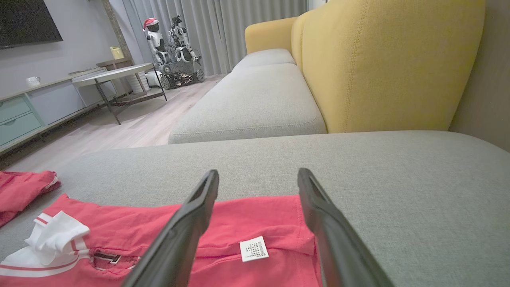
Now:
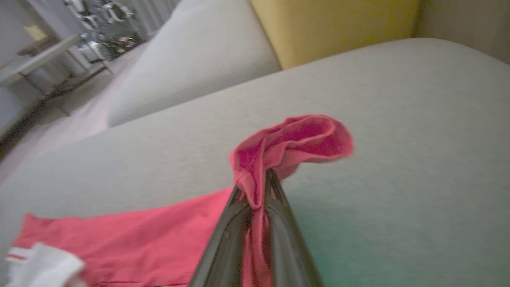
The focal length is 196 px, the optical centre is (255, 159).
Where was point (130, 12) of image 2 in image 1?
[196, 57]
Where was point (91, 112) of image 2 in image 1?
[139, 126]
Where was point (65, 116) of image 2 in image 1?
[116, 124]
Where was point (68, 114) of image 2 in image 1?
[120, 122]
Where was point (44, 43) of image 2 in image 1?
[120, 62]
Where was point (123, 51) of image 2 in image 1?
[180, 85]
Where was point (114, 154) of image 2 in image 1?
[188, 164]
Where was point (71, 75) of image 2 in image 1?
[131, 92]
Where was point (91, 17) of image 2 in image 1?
[164, 53]
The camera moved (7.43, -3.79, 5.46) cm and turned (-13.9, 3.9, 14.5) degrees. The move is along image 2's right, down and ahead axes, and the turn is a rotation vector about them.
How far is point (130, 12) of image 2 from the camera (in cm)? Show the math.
In image 1: (196, 57)
Lens distortion: too large to triangulate
Depth by eye ≈ 260.0 cm
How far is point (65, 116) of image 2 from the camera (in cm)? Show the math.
In image 1: (116, 124)
Lens distortion: too large to triangulate
Depth by eye ≈ 174.8 cm
